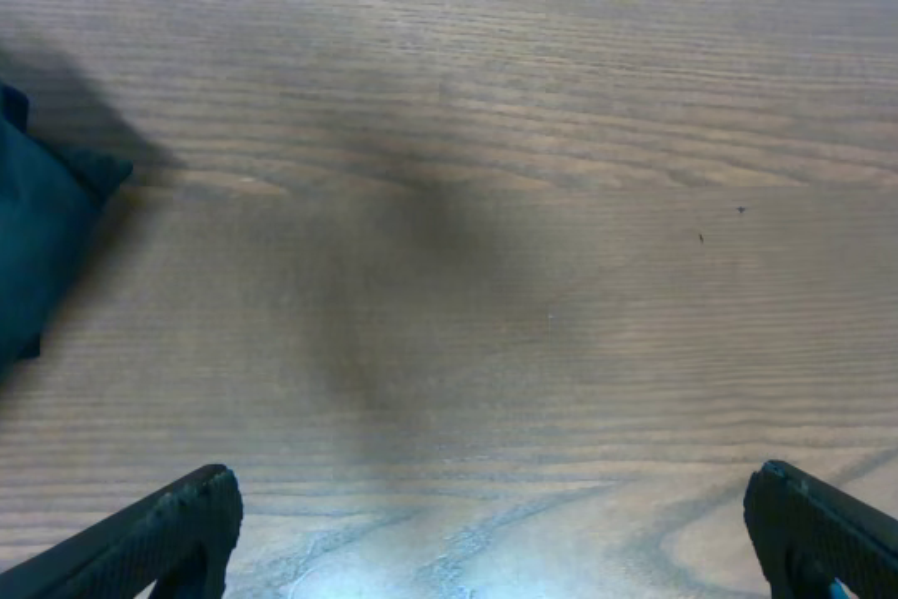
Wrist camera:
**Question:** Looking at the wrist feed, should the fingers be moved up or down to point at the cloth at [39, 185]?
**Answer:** Up

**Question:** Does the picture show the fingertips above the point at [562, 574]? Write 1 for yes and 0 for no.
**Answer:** 1

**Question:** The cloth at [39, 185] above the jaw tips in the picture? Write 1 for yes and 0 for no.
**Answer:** 1

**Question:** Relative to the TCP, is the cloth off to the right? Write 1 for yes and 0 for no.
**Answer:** 0

